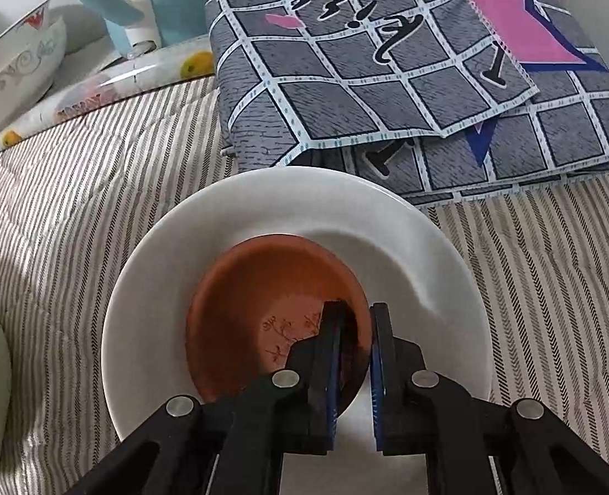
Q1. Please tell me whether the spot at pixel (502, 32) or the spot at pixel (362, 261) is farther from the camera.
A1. The spot at pixel (502, 32) is deeper.

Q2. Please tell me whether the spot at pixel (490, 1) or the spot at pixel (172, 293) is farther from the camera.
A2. The spot at pixel (490, 1) is deeper.

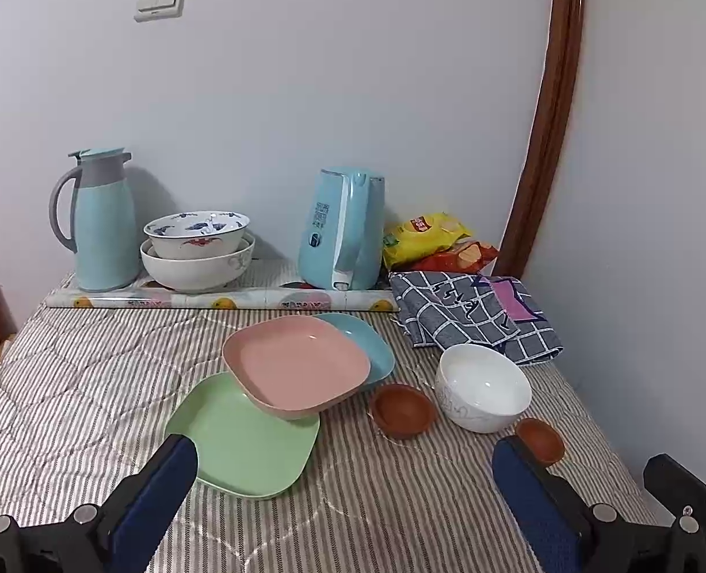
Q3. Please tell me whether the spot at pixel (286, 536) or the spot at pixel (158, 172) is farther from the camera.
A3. The spot at pixel (158, 172) is deeper.

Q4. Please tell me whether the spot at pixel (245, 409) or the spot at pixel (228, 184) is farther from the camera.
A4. The spot at pixel (228, 184) is deeper.

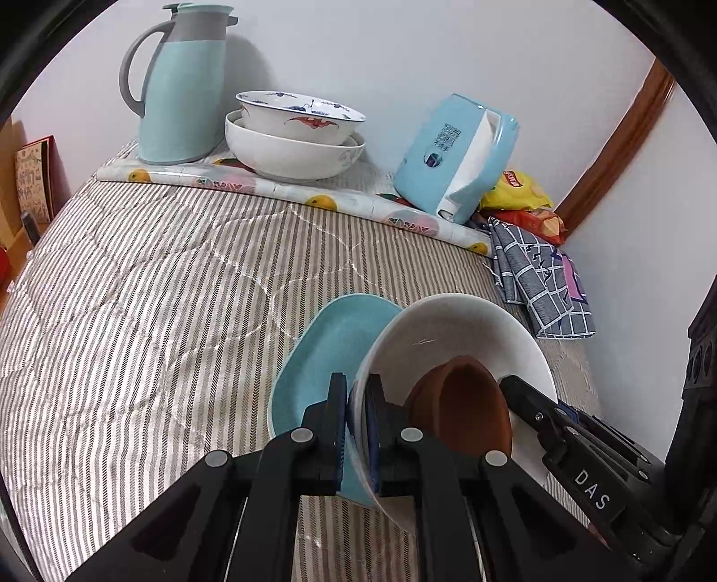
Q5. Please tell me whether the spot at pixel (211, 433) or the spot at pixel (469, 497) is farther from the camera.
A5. The spot at pixel (211, 433) is deeper.

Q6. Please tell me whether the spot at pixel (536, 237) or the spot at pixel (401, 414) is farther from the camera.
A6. The spot at pixel (536, 237) is deeper.

